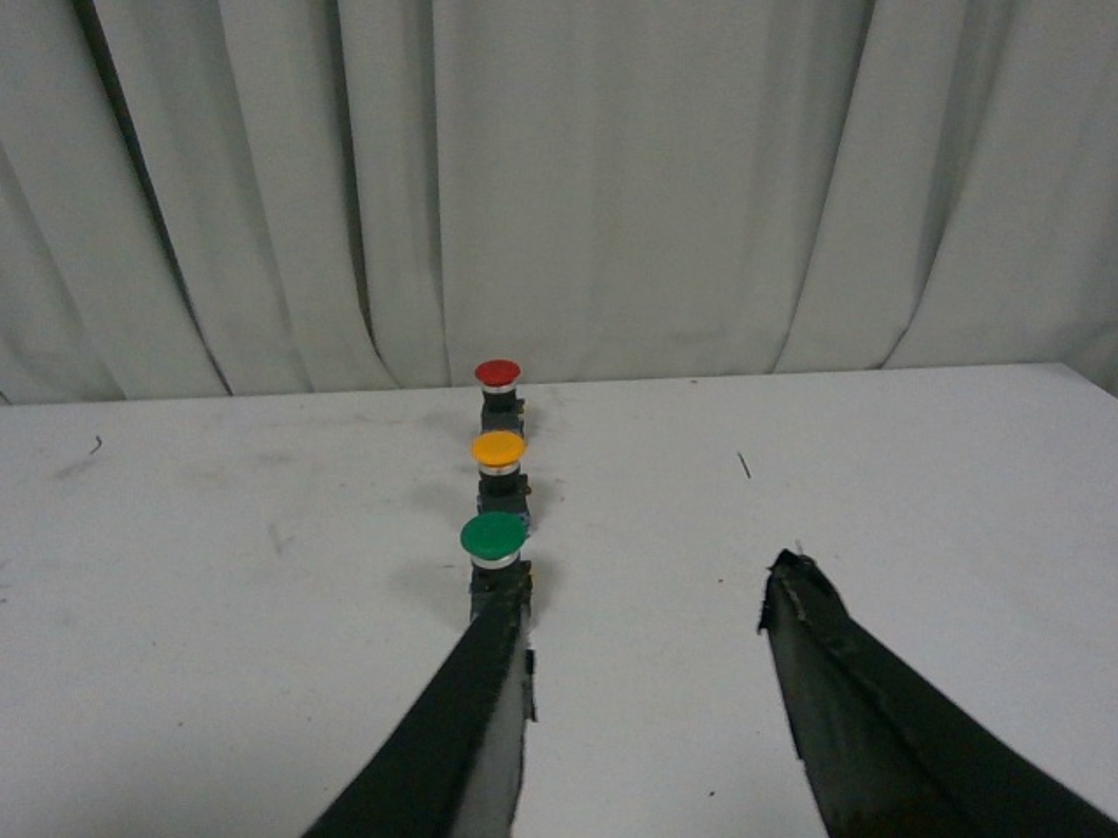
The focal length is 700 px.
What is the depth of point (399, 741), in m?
0.068
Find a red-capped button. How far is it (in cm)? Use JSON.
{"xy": [495, 374], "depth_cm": 57.3}
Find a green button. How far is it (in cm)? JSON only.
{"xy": [495, 536], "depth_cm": 40.2}
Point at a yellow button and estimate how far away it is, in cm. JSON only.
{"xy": [498, 449], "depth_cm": 48.0}
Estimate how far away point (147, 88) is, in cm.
52.8
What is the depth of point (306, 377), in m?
0.699
